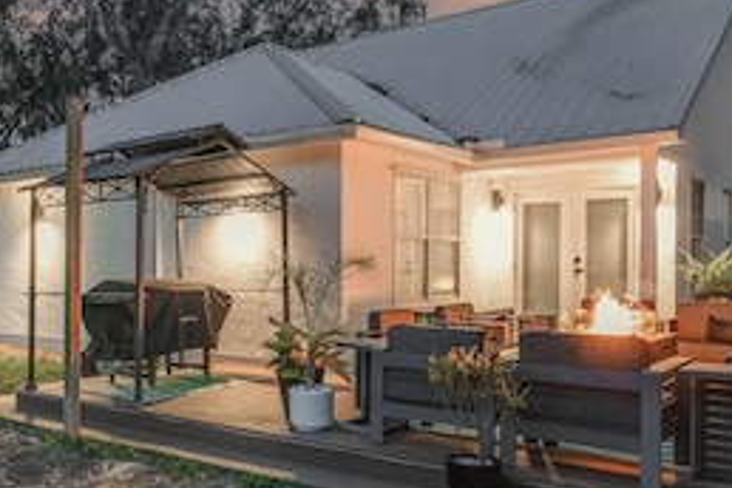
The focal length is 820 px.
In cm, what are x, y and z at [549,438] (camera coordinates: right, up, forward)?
(94, -107, 476)

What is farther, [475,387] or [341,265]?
[341,265]

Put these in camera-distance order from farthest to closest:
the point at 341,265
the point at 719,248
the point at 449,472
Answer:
the point at 719,248 > the point at 341,265 > the point at 449,472

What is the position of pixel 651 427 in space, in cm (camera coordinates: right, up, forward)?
(135, -93, 447)

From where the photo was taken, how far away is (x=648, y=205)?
878cm

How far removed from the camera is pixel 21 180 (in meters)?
10.3

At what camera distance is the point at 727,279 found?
8.88 metres

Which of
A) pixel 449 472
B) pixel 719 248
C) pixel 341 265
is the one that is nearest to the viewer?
pixel 449 472

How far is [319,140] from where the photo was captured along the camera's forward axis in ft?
26.4

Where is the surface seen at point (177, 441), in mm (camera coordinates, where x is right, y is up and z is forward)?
(-1359, -1419, 5687)

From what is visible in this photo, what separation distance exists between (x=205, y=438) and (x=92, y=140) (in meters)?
6.25

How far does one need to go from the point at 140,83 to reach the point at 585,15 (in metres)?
15.4

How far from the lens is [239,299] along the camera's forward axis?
871 cm

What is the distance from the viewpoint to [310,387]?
5558 millimetres

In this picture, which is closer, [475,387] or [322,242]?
[475,387]

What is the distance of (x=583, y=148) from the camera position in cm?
878

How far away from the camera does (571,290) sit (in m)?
10.2

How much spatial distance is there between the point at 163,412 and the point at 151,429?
16cm

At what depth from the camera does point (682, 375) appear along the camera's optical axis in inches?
184

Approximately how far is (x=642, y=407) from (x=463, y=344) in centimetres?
99

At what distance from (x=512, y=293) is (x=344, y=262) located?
294 centimetres

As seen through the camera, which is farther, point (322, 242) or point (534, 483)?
point (322, 242)

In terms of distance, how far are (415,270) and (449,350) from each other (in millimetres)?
4232
